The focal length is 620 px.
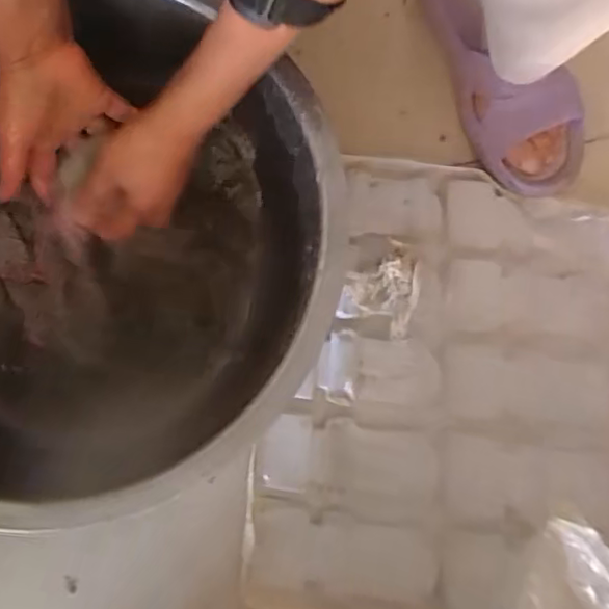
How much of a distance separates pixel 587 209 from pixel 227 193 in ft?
1.007

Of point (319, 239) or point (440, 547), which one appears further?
point (440, 547)

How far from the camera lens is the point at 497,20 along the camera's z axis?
47.9 cm

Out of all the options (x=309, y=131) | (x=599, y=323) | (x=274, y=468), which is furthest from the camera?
(x=599, y=323)

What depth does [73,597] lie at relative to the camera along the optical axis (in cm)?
50.0

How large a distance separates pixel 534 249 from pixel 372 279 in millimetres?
148

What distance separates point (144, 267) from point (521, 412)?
319 mm

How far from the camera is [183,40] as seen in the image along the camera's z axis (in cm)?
48.0

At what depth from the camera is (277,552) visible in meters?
0.504

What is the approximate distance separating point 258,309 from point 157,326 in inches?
3.33

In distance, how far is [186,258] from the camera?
52.1 cm

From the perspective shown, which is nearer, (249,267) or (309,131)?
(309,131)

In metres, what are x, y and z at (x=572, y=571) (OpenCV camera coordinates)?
(0.125, 0.124, 0.357)

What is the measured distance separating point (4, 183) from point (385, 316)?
31.8 centimetres

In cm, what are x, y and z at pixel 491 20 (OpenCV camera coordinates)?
(14.4, -22.6, 48.8)

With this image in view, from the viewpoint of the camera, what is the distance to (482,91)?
0.553 m

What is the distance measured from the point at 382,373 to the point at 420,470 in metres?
0.076

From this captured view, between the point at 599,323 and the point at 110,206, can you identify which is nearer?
the point at 110,206

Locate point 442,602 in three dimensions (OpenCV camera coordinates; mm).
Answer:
(92, 209, 521)

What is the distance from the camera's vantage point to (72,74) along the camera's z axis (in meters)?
0.403

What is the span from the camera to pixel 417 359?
0.532m

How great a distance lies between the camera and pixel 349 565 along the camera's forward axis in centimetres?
51.2

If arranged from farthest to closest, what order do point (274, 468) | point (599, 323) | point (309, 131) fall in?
point (599, 323) → point (274, 468) → point (309, 131)
